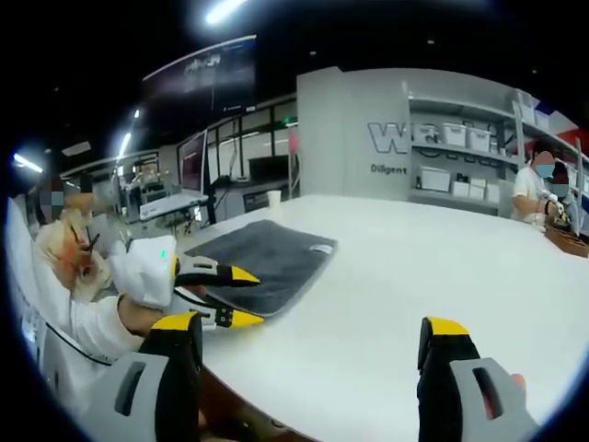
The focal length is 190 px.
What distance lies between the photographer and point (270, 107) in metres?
3.540

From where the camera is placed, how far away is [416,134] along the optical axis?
178.1 cm

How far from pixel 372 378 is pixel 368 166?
2846 mm

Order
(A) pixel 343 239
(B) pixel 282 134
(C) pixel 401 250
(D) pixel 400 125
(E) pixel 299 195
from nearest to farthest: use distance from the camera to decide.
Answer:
(C) pixel 401 250 < (A) pixel 343 239 < (D) pixel 400 125 < (E) pixel 299 195 < (B) pixel 282 134

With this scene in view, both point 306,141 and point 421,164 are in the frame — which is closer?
point 421,164

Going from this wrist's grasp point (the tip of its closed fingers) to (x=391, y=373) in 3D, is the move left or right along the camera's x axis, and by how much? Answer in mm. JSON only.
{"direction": "right", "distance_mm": 87}

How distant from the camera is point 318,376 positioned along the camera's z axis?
6.69 inches

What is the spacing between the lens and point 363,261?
420mm

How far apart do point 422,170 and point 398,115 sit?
947 millimetres

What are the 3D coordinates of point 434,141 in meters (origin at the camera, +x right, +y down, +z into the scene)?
(1.440, -0.984, 1.640)

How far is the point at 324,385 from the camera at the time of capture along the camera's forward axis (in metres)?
0.158

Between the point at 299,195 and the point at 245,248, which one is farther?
the point at 299,195

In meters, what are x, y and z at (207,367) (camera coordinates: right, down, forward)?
(-0.118, 0.167, 0.169)

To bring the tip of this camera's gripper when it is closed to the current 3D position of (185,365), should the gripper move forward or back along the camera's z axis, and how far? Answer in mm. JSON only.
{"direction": "back", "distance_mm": 73}

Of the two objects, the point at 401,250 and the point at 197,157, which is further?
the point at 197,157

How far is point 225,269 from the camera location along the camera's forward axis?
257 mm

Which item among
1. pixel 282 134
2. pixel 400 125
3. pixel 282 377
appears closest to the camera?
pixel 282 377

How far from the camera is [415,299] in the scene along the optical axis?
27.8 centimetres

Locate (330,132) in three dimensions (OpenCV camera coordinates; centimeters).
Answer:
(38.8, -147.6, 265.4)

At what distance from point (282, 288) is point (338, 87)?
10.153 ft

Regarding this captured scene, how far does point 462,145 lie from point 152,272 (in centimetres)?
242.7

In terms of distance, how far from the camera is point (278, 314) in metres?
0.274

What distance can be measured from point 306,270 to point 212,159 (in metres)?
5.518

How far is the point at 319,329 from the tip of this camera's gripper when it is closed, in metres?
0.141

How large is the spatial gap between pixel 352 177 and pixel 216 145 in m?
3.898

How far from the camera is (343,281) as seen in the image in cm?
35.4

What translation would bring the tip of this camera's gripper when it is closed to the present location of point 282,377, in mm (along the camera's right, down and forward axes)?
(-37, 108, 42)
